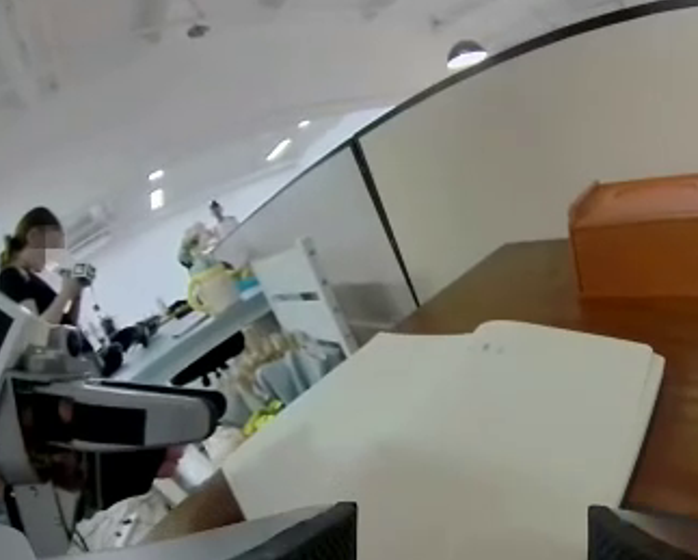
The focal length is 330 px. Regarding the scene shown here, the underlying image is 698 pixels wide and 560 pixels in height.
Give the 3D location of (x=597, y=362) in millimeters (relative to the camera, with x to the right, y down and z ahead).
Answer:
(135, 42, 140)

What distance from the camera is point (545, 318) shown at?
0.234 meters

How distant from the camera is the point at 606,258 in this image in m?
0.207

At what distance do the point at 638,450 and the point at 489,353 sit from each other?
0.385 ft

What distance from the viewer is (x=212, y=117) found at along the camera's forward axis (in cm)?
392.6

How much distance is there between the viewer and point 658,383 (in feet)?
0.356

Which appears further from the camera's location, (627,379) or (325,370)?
(325,370)

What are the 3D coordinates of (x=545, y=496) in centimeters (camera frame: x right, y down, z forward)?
(7.3, 8.6, 9.4)

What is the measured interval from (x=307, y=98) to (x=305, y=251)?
4.254m

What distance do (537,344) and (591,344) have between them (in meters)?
0.036

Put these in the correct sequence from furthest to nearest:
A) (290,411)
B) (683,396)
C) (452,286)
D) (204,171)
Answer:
(204,171), (452,286), (290,411), (683,396)

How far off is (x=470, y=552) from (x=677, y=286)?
0.790ft

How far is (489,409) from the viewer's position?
15.7cm

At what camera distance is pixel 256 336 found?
92.6cm

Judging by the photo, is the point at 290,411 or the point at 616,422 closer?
the point at 616,422

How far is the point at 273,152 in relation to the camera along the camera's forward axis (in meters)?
5.118

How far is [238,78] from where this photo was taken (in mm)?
3868

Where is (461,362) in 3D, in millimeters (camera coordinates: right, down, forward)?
(76, 56, 211)

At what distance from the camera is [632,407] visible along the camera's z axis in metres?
0.104

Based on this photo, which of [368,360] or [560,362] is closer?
[560,362]

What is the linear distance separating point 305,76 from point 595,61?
458.5cm

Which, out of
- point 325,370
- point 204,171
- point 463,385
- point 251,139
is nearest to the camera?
point 463,385

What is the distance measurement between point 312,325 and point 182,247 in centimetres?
91.9
